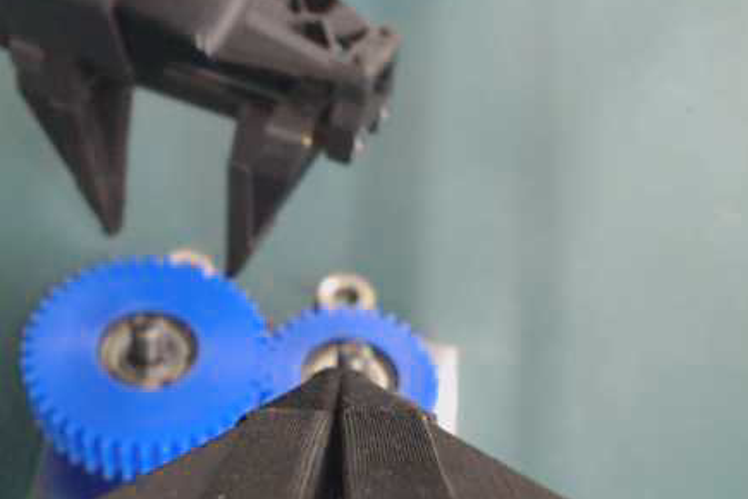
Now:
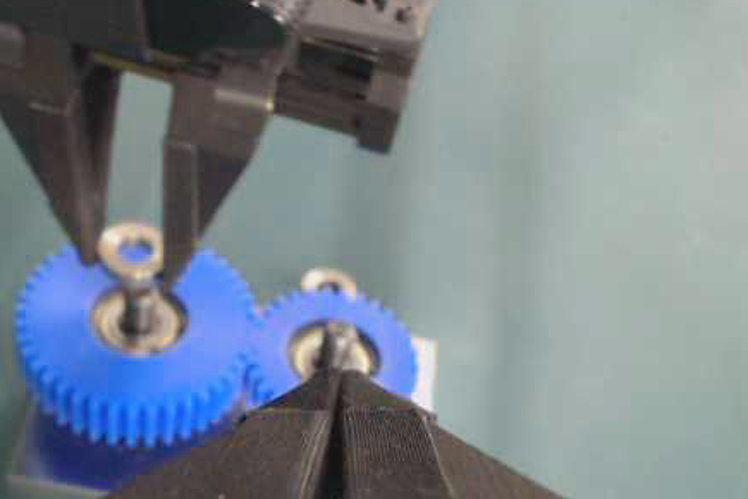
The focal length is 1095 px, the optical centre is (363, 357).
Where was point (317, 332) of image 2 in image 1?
[331, 353]
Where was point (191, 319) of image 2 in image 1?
[201, 346]
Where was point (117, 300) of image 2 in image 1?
[124, 331]
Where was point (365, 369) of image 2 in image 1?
[381, 383]
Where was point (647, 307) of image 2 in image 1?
[678, 292]
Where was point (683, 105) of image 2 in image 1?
[707, 74]
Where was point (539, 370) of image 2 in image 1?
[568, 368]
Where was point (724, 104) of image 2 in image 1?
out of view
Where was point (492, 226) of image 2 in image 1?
[513, 217]
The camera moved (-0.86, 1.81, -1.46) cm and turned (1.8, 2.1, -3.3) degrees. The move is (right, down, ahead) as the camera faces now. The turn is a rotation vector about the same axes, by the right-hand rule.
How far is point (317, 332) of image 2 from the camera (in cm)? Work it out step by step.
In image 1: (331, 353)
Lens distortion: small
With the camera's turn undone = (331, 353) rotated by (-1.8, -2.1, 3.3) degrees = (290, 384)
Parallax in y = 384 - 332 = 52 px
Pixels from centre = 384 - 357 = 27 px
Depth = (focal length × move down - pixels from centre × move ahead) / parallax = (1095 × 1.81 - 27 × (-1.46)) / 52 = (1981.95 - (-39.42)) / 52 = 2021.37 / 52 = 38.9 cm
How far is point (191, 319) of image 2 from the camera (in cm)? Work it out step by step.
In image 1: (201, 346)
Lens distortion: small
With the camera's turn undone = (201, 346) rotated by (-1.8, -2.1, 3.3) degrees = (160, 370)
Parallax in y = 370 - 319 = 51 px
Pixels from centre = 370 - 357 = 13 px
Depth = (focal length × move down - pixels from centre × move ahead) / parallax = (1095 × 1.81 - 13 × (-1.46)) / 51 = (1981.95 - (-18.98)) / 51 = 2000.93 / 51 = 39.2 cm
